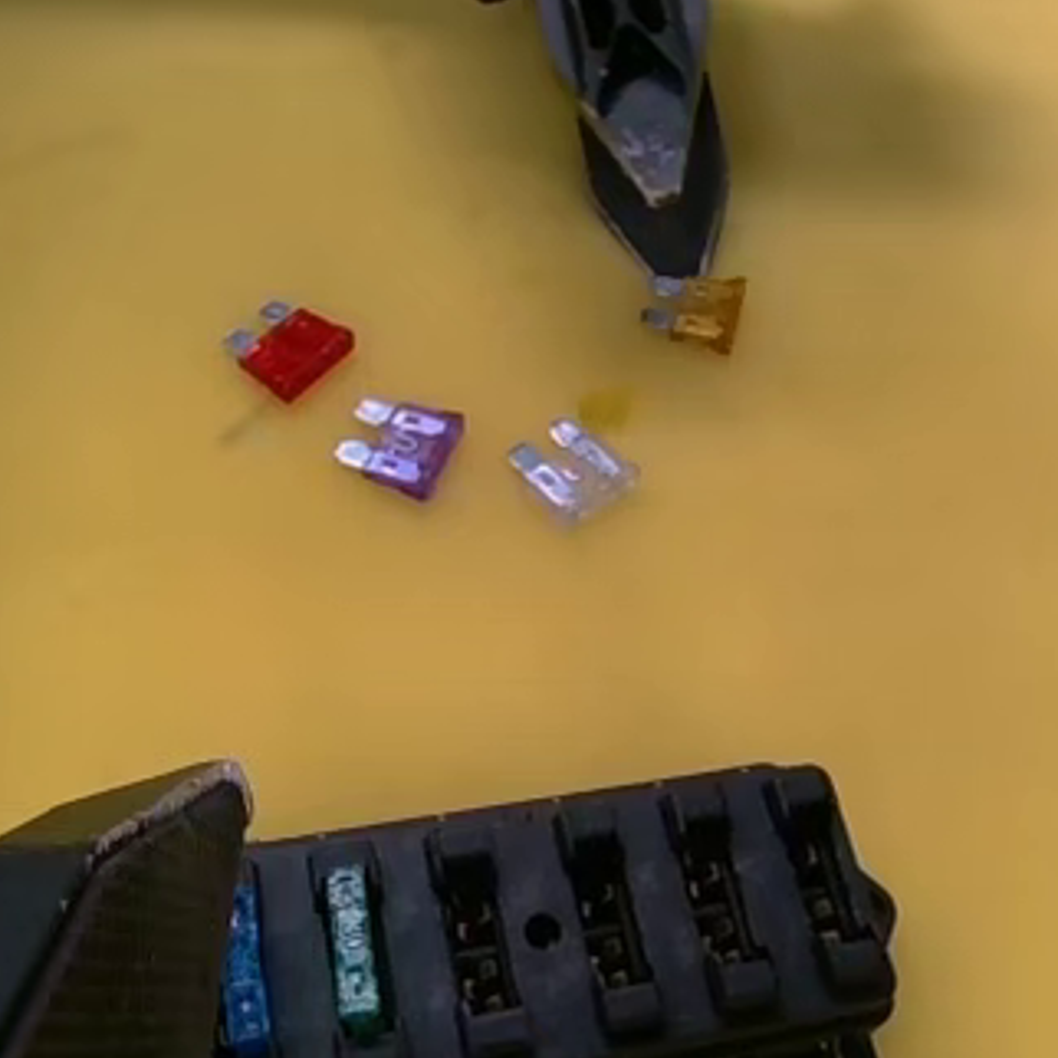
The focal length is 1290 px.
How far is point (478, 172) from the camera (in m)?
0.265
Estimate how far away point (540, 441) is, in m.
0.236
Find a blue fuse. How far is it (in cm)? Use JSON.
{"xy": [251, 1007], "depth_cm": 15.1}
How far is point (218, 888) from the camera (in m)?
0.098
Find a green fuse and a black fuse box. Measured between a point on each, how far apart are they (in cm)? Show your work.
Green fuse: at (359, 1007), depth ~ 15.0 cm
Black fuse box: at (543, 984), depth ~ 16.0 cm
Offset in the image plane ~ 2.1 cm
Depth offset = 16.0 - 15.0 = 1.0 cm
Total distance = sqrt(offset in the image plane**2 + depth offset**2) = sqrt(2.1**2 + 1.0**2) = 2.3 cm
